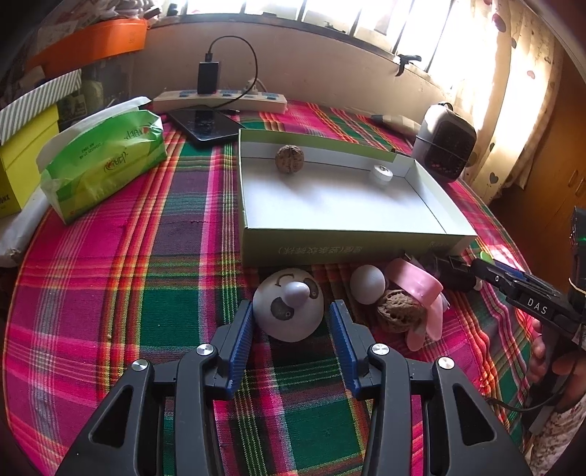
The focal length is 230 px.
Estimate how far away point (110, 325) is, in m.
0.10
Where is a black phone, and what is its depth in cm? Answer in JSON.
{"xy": [206, 126], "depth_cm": 25.1}
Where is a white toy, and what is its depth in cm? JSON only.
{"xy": [288, 301], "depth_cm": 11.0}
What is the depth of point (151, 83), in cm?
34.4
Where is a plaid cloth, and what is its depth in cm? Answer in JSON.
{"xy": [145, 275], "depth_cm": 12.3}
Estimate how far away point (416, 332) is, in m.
0.13
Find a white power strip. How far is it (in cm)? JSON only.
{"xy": [167, 101], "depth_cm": 29.3}
